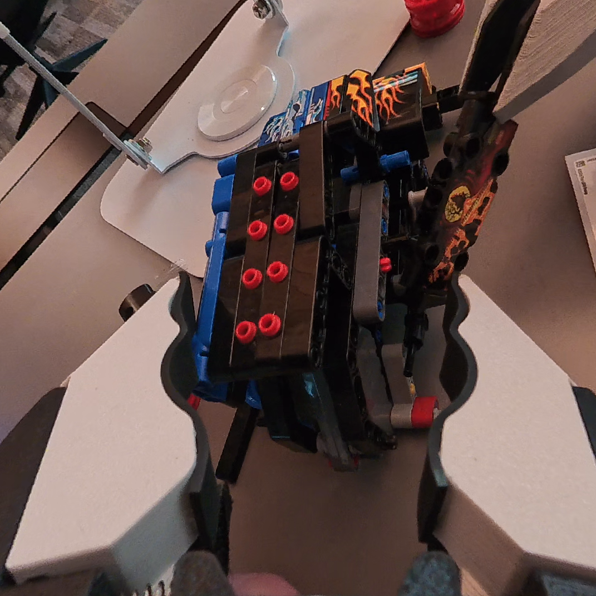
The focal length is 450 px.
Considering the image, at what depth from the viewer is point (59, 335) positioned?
311mm

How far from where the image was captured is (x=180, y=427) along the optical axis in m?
0.080

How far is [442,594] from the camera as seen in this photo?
5.3 centimetres

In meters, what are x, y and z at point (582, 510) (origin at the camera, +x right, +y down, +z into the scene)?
(0.042, 0.031, 0.062)

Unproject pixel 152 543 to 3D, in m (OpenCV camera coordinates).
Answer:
(-0.021, 0.036, 0.065)

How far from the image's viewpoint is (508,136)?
0.437ft

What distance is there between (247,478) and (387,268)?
0.119m

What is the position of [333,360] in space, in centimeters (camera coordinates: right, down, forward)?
(1.1, 1.9, 13.0)

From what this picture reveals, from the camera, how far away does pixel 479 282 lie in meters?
0.187

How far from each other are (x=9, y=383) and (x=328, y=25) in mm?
325

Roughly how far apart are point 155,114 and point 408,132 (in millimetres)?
281

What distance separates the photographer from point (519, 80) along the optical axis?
11.9 centimetres

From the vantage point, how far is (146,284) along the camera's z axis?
0.279m

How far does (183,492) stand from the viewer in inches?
2.69

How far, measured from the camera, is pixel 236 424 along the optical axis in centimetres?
20.6
